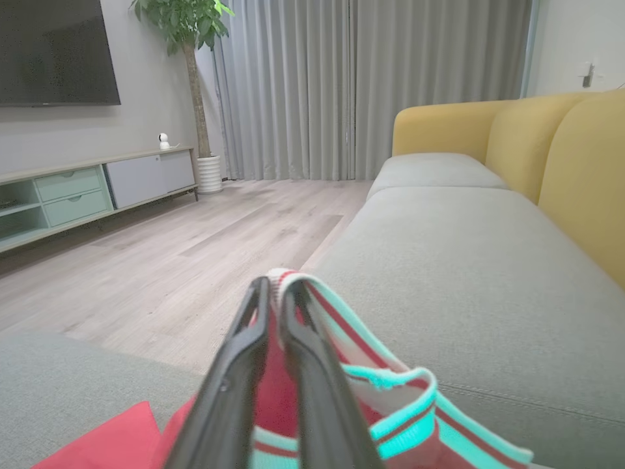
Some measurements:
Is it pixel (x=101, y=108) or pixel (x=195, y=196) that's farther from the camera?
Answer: Probably pixel (x=195, y=196).
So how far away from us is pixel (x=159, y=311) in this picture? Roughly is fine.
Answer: Depth: 1.2 meters.
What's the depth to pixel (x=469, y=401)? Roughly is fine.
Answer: The depth is 0.4 meters.
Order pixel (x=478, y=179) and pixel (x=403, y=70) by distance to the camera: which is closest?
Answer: Pixel (x=478, y=179) is in front.
